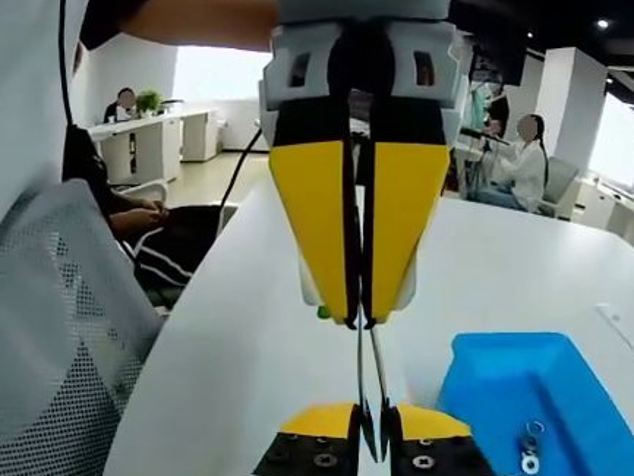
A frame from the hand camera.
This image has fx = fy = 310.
What's the depth to point (220, 147)? Tell me briefly. -> It's about 433.8cm away.
Would you say point (296, 164) lies more than 20cm from where the camera is? (Y/N) -> N.
Point (139, 147) closer than 600cm to the lens? (Y/N) -> Y.
Find the distance between point (255, 60) and the camera. Tell me briefly. -> Maybe 378.9cm.
